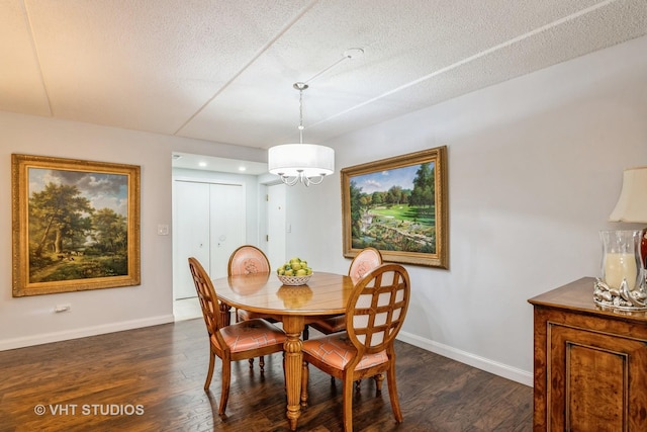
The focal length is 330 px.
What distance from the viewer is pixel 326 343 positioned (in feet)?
6.71

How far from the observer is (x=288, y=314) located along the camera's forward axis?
1870mm

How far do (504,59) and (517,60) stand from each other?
9cm

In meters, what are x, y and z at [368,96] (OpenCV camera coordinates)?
(0.39, -1.03, 2.87)

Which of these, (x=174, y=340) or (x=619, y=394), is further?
(x=174, y=340)

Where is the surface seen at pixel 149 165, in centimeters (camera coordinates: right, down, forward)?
(-206, -60, 393)

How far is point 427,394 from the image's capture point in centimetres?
231

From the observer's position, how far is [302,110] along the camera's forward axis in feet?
10.6

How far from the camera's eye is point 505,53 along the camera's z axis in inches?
84.8

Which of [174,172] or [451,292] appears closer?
[451,292]

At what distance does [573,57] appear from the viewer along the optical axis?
2.20 m

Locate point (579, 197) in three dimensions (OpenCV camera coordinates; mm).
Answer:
(1684, -120, 2186)

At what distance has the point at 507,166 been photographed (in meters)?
2.55

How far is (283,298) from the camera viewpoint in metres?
2.17

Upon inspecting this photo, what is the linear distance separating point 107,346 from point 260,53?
10.1 feet

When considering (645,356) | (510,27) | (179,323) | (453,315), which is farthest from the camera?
(179,323)

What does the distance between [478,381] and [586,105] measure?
81.0 inches

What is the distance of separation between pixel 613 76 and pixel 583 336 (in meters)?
1.69

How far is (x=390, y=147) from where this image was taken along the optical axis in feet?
11.5

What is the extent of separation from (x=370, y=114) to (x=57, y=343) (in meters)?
3.89

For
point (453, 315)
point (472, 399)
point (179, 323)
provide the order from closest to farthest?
point (472, 399), point (453, 315), point (179, 323)

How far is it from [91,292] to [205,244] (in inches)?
77.7

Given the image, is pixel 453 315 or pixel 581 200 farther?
pixel 453 315
